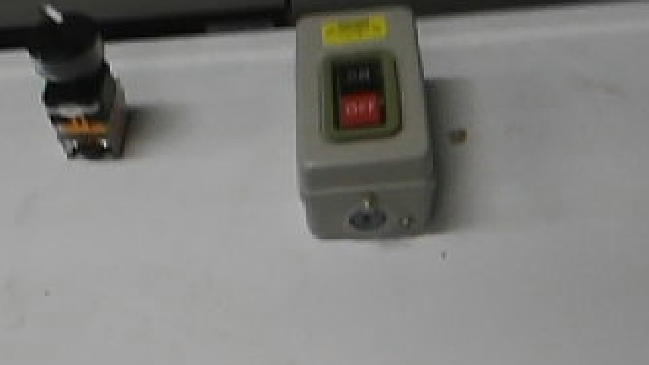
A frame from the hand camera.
(1) What is the longest dimension of the grey switch box (mm)?
Solution: 109 millimeters
(2) Guess how far the grey switch box is from the lens. Answer in mm.
Solution: 409 millimeters
(3) The grey switch box — how wide is it in reality (mm)?
Solution: 55 millimeters
